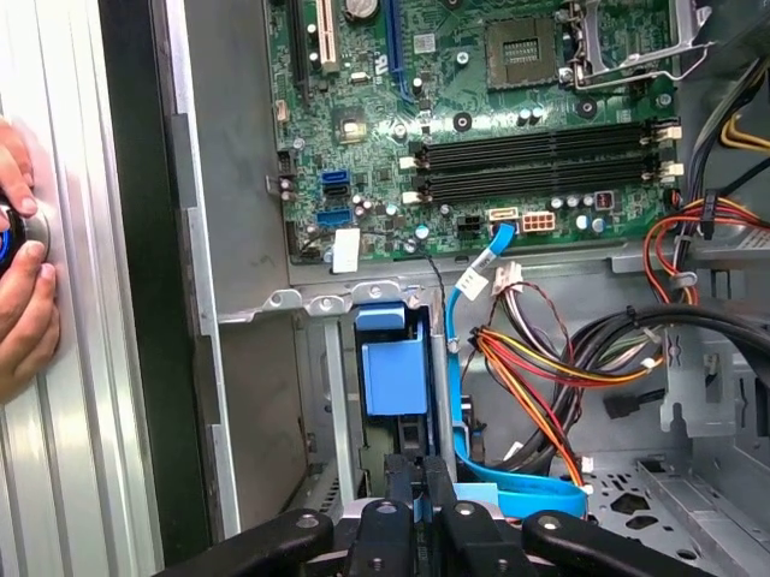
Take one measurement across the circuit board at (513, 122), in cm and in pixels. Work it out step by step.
True size ≈ 24.2 cm
Endpoints: (275, 132), (672, 117)
Size in the image = √((672 − 275)² + (132 − 117)²) = 397 px
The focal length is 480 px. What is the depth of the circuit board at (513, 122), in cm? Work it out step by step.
Distance = focal length × true size ÷ size in the image = 480 × 24.2 ÷ 397 = 29.3 cm
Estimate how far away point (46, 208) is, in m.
0.355
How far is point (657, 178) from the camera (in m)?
0.282
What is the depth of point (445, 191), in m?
0.296
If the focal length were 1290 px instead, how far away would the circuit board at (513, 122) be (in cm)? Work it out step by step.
Distance = focal length × true size ÷ size in the image = 1290 × 24.2 ÷ 397 = 78.6 cm
